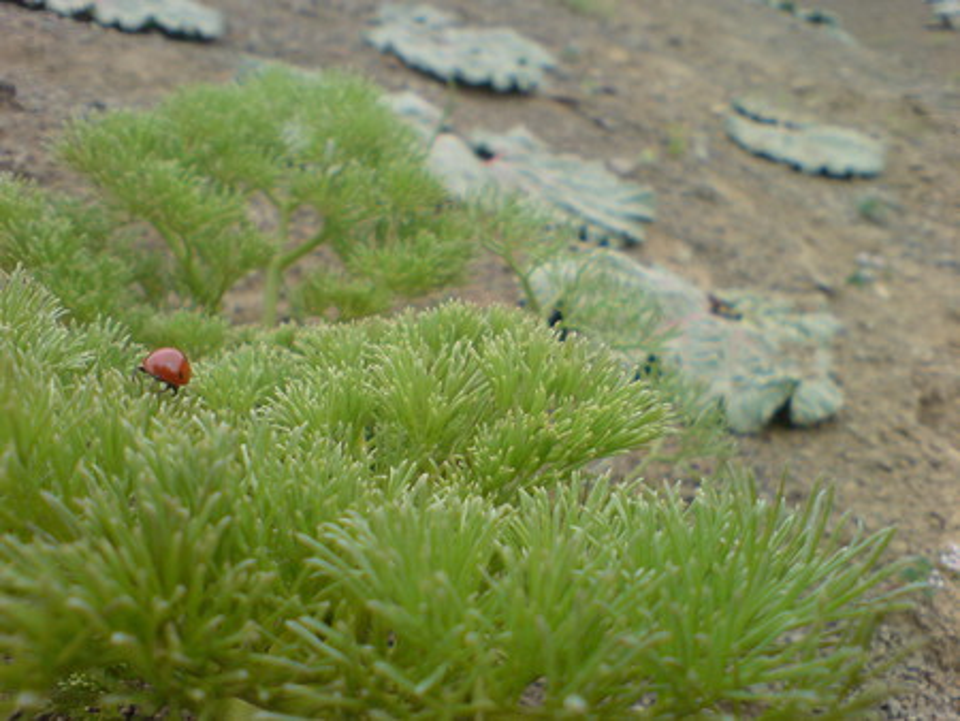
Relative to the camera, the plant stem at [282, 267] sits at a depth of one hundred seventy-seven millimetres.
